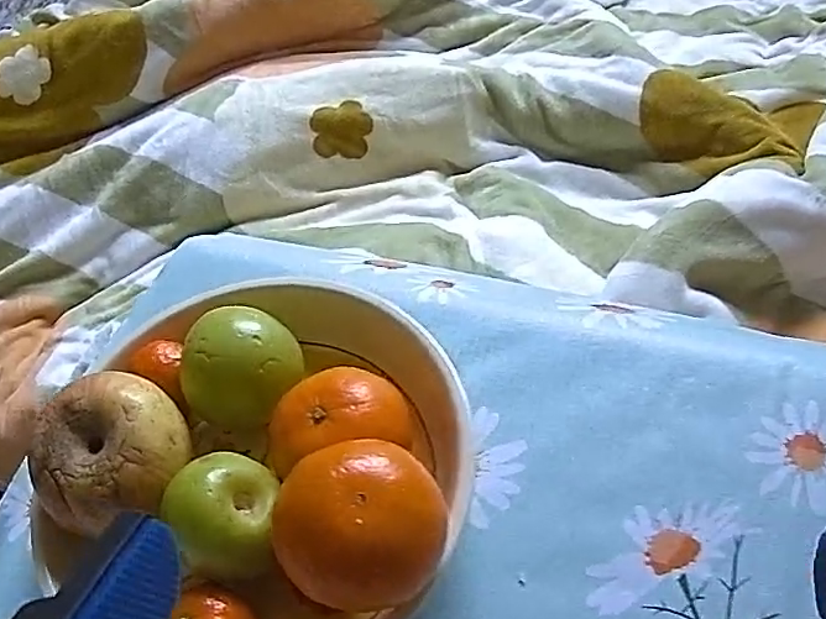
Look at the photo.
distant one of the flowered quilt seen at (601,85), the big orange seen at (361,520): flowered quilt
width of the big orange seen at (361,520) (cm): 5.6
